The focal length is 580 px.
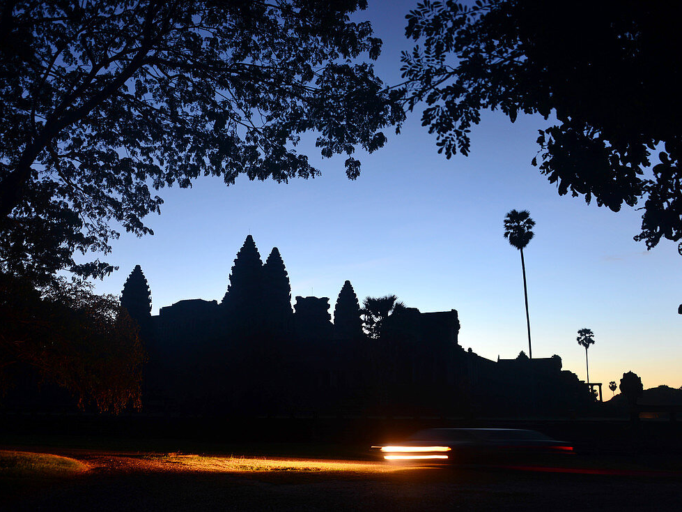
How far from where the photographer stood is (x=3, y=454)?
17.3 m

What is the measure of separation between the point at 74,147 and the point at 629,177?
13.3m

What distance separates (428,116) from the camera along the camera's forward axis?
10870 mm

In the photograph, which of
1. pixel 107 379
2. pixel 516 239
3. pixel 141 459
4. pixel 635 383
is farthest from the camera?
pixel 516 239

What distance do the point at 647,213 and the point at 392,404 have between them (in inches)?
1495

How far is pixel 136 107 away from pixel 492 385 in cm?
5175

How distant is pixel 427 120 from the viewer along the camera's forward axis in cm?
1085

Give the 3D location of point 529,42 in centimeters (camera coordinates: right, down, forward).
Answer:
(334, -377, 1038)

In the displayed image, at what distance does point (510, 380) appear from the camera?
2437 inches

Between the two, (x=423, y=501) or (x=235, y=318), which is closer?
(x=423, y=501)

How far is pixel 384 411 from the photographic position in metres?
44.1

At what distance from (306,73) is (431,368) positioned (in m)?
38.2

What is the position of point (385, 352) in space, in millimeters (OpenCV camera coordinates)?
(3506, 7602, 45922)

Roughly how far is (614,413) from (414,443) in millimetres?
40991

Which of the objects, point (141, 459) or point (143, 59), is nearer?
point (143, 59)

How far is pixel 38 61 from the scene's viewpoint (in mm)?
14168

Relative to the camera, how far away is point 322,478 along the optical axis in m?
12.3

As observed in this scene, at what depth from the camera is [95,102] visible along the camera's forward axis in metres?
13.1

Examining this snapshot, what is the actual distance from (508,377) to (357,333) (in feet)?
65.2

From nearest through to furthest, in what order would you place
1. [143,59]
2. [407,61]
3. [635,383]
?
[407,61] → [143,59] → [635,383]

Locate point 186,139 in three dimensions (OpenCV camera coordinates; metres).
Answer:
(-4.21, -3.15, 15.75)

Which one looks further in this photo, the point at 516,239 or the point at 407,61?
the point at 516,239

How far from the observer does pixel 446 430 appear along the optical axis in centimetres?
1375
